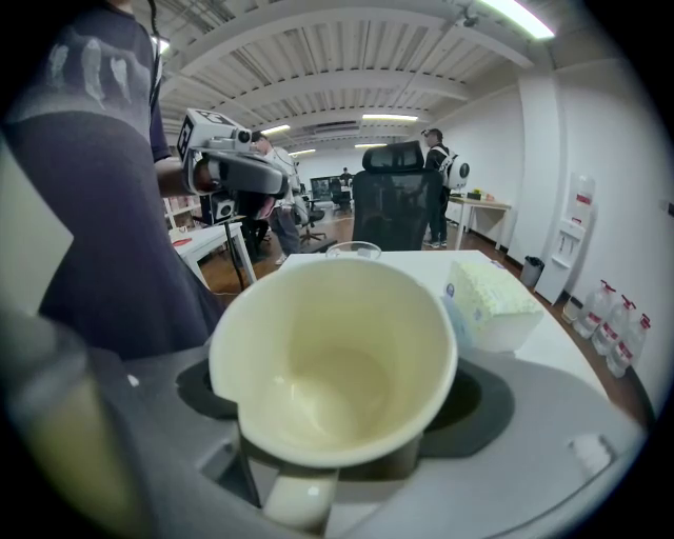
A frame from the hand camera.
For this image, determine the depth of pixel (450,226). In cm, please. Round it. 305cm
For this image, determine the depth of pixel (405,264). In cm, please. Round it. 38cm
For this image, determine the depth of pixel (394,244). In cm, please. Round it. 84cm
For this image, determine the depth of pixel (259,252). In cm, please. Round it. 262cm
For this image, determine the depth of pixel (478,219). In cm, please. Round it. 239cm
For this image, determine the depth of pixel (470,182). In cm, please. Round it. 236cm
